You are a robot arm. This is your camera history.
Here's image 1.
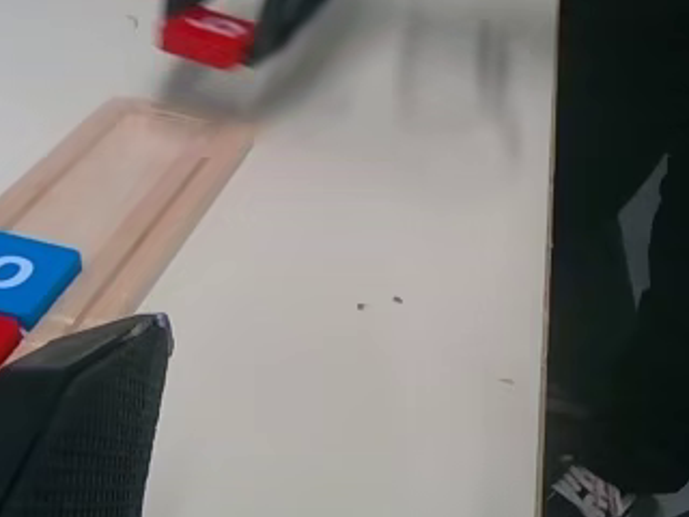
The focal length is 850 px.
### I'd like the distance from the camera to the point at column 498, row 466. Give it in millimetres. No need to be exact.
211 mm.

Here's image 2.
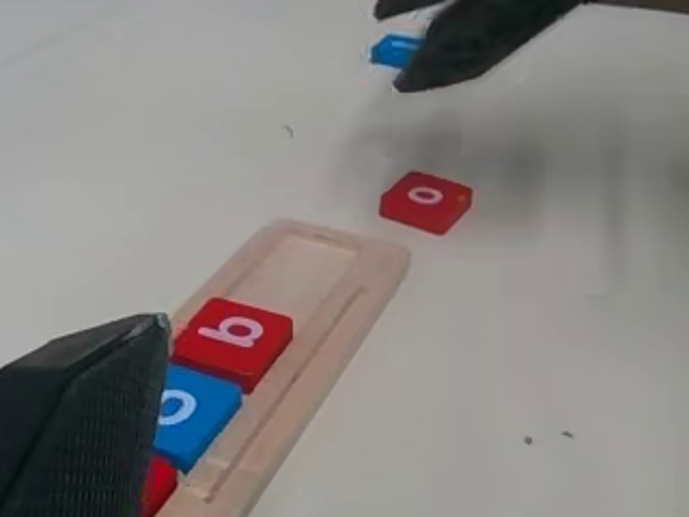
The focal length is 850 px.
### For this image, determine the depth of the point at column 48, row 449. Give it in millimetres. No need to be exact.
71 mm.

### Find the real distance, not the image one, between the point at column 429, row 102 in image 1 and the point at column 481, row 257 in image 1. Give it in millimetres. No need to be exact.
108 mm.

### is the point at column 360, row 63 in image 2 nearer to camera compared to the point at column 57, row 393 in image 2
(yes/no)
No.

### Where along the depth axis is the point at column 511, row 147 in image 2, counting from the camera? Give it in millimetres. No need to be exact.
406 mm.

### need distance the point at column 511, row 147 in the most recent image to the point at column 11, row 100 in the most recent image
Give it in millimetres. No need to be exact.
252 mm.

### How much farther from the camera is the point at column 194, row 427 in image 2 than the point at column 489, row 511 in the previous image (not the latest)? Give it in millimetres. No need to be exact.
35 mm.

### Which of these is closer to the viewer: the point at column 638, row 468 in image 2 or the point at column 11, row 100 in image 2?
The point at column 638, row 468 in image 2.

